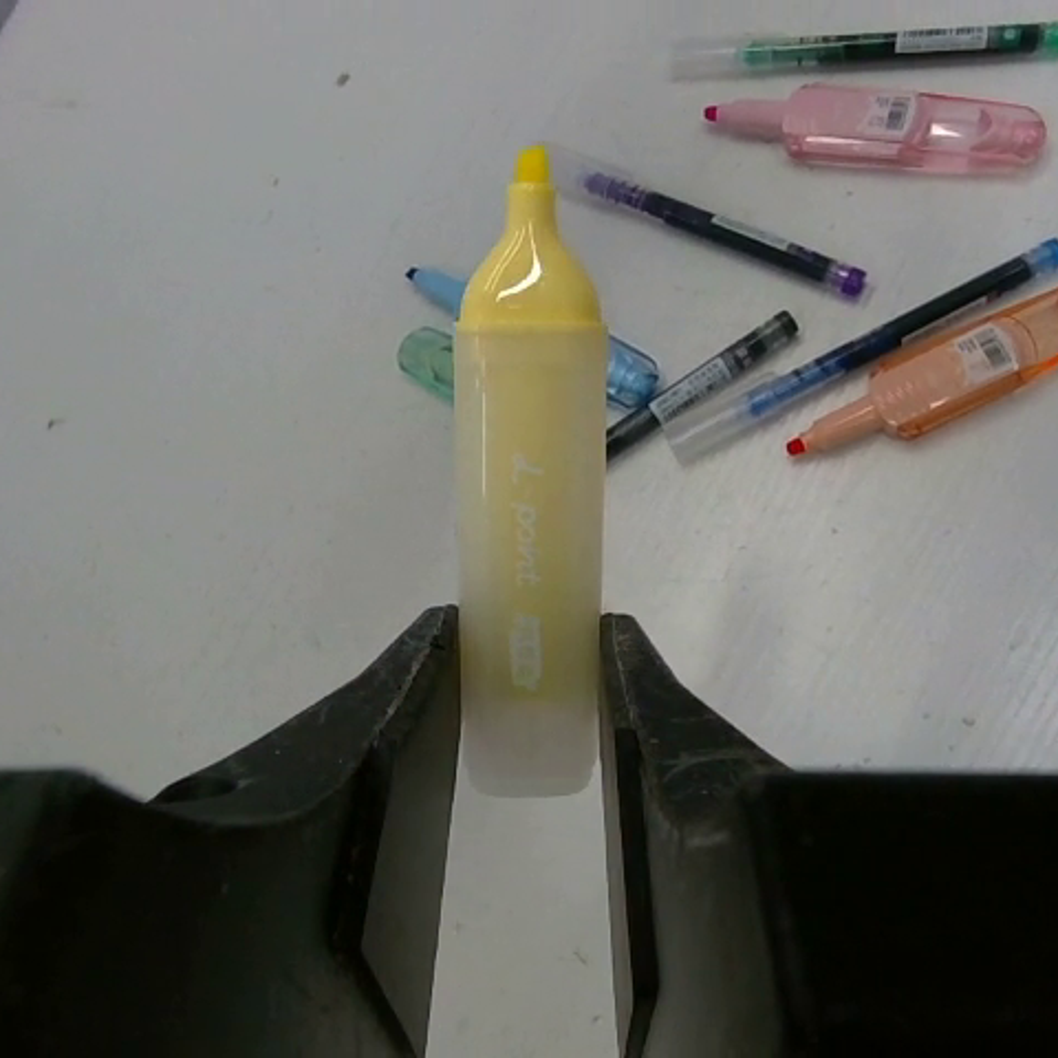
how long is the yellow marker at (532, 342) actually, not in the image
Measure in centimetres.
Around 10.3 centimetres, longest side.
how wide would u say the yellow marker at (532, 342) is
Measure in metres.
0.023 metres or so.
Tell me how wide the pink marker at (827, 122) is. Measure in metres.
I'd estimate 0.026 metres.
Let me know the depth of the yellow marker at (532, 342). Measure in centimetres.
12.8 centimetres.
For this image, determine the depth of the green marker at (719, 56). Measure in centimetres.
It's roughly 33.4 centimetres from the lens.
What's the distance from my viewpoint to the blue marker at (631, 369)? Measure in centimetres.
Looks like 30.9 centimetres.
